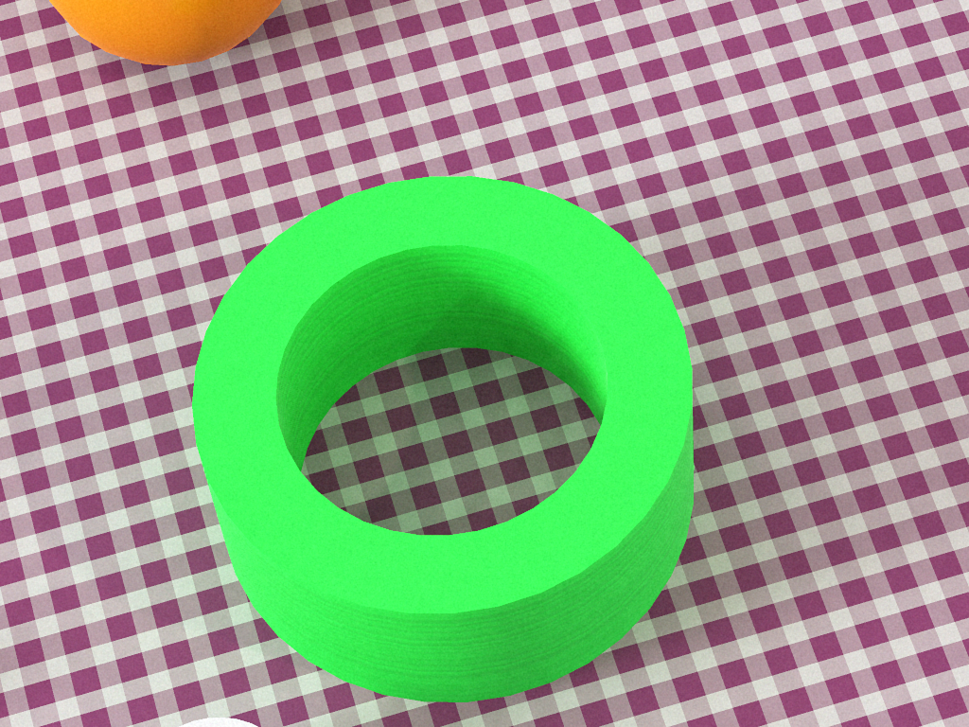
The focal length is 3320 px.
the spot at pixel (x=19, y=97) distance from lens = 86.3 cm.
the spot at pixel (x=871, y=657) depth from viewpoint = 76.9 cm.
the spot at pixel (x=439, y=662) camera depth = 75.1 cm.
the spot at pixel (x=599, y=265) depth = 77.0 cm.
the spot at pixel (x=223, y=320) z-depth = 76.9 cm.
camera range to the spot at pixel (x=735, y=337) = 81.4 cm.
